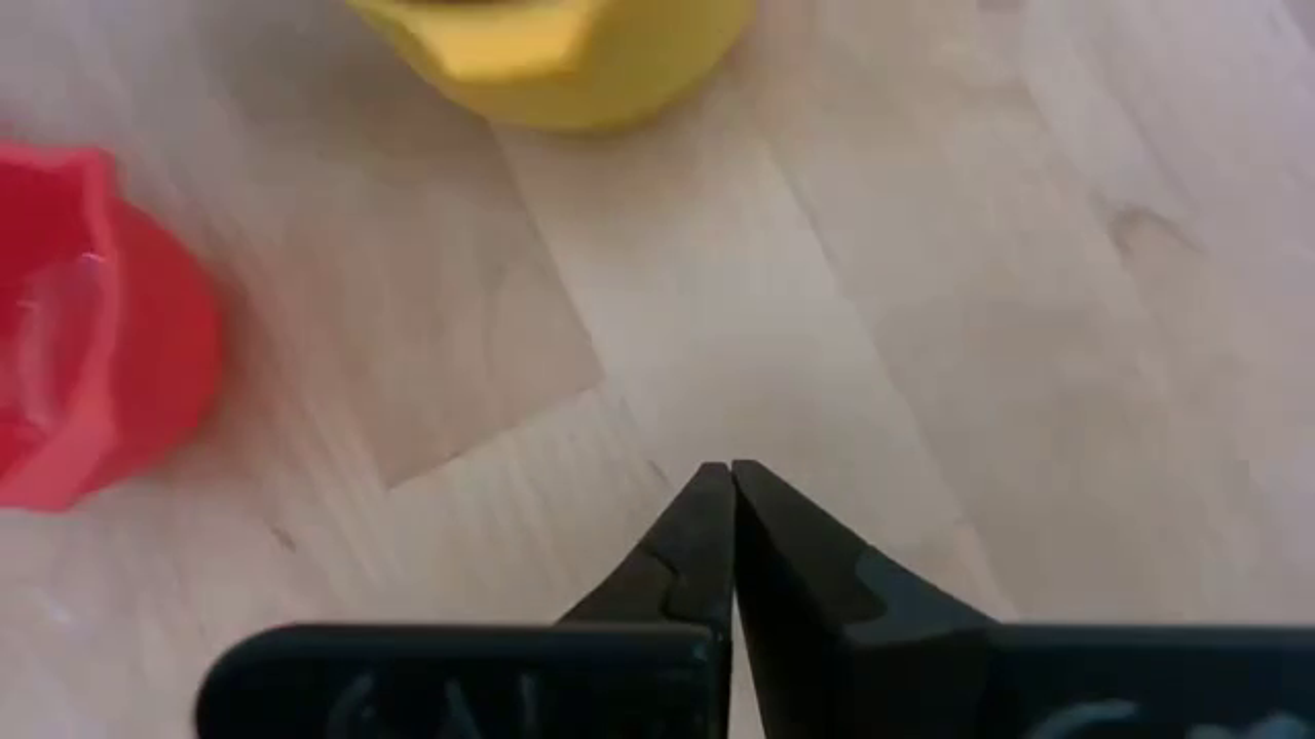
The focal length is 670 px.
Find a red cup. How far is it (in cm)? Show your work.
Location: (107, 298)
Endpoints: (109, 157), (109, 483)
Size in the image = 483 - 157 = 326 px
Actual size ≈ 5.1 cm
Distance from the camera = focal length * actual size / size in the image = 670 * 5.1 / 326 = 10.5 cm
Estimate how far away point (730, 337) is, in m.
0.12
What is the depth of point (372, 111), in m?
0.13
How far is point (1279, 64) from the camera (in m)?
0.12
